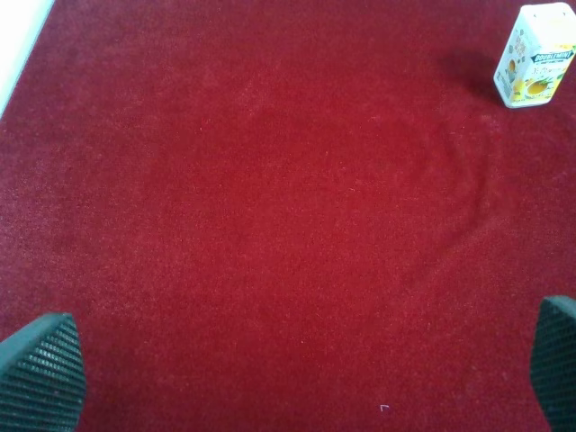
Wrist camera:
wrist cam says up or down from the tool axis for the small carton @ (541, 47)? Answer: up
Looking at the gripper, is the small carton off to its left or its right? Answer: right
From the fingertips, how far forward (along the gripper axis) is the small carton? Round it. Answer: roughly 0.35 m
